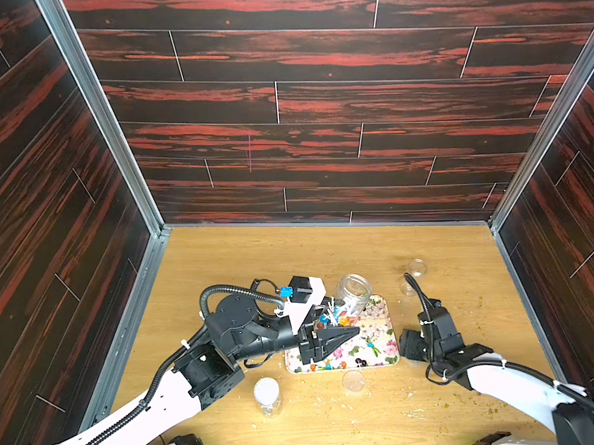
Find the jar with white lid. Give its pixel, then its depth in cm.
(266, 389), 76.2 cm
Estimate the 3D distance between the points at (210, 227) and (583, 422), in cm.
109.1
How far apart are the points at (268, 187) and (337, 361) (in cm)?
57.0
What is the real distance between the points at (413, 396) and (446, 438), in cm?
11.1
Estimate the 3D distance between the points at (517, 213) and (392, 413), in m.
0.767
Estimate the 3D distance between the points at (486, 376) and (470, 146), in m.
0.694
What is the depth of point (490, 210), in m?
1.217
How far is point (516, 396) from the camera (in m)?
0.535
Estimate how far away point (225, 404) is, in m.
0.852
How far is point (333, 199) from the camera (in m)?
1.163
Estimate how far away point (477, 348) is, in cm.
66.1
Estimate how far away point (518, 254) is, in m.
1.134
